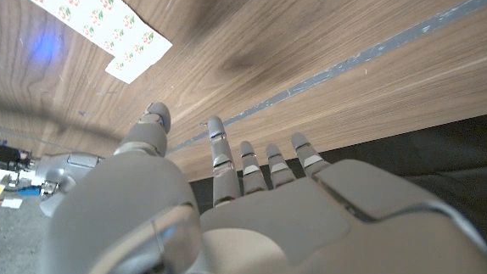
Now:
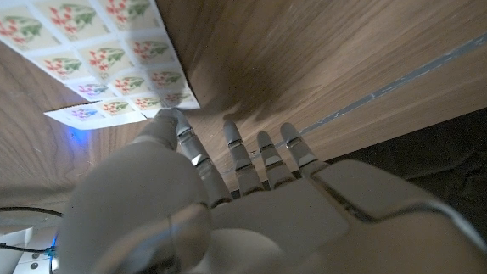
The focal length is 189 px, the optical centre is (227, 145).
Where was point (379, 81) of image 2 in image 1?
[300, 47]
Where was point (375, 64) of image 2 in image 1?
[294, 26]
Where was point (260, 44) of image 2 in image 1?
out of view
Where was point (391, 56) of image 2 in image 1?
[303, 22]
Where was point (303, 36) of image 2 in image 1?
out of view
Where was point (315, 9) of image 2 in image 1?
out of view
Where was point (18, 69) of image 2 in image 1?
out of view
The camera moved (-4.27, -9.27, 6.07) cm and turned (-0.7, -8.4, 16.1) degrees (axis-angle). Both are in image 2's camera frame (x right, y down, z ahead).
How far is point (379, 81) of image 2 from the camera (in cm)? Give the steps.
In image 1: (300, 47)
Lens distortion: small, but non-square pixels can throw off triangulation
Depth ≈ 16.5 cm
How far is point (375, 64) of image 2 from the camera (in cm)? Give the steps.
In image 1: (294, 26)
Lens distortion: small, but non-square pixels can throw off triangulation
Depth ≈ 14.3 cm
